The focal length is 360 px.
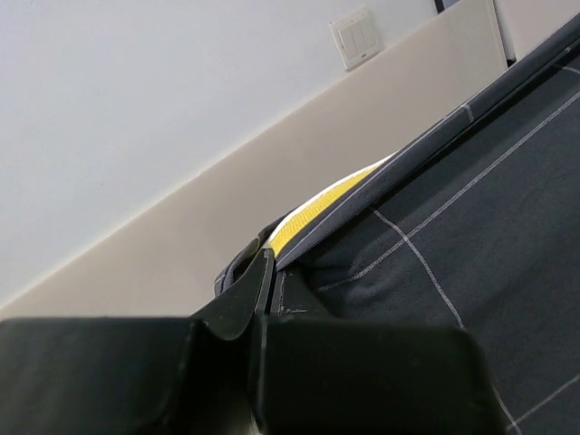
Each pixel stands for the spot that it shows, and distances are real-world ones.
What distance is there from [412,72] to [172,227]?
54.8 cm

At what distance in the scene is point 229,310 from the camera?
85mm

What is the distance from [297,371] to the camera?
1.21 inches

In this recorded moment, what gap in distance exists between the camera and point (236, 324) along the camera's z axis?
0.07 metres

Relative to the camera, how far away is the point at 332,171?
2.248 ft

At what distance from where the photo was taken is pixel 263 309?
0.09 metres

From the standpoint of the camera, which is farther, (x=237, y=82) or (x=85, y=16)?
(x=237, y=82)

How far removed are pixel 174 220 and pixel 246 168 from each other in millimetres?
150

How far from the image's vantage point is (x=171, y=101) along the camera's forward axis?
21.57 inches

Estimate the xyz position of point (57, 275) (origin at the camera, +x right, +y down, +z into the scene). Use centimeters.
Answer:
(-35.6, 8.4, 54.0)

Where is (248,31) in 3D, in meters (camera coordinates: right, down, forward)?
(-0.066, -0.305, 0.570)

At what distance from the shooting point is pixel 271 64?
0.60 metres

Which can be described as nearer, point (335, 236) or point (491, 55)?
point (335, 236)

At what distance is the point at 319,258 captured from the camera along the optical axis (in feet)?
0.44

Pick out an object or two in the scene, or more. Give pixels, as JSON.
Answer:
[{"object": "fabric", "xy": [453, 246]}, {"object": "yellow band", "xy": [317, 213]}]

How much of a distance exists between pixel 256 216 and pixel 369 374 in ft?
2.03

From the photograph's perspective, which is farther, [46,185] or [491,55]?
[491,55]

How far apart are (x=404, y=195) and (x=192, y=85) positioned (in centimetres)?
49.5
